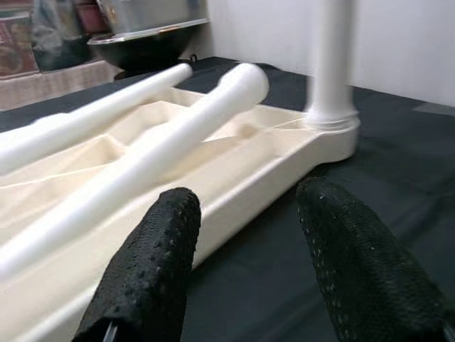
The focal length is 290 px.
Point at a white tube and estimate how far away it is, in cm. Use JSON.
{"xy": [43, 142], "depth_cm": 31.6}
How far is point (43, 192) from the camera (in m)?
0.27
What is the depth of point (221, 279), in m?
0.19
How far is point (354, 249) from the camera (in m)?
0.07
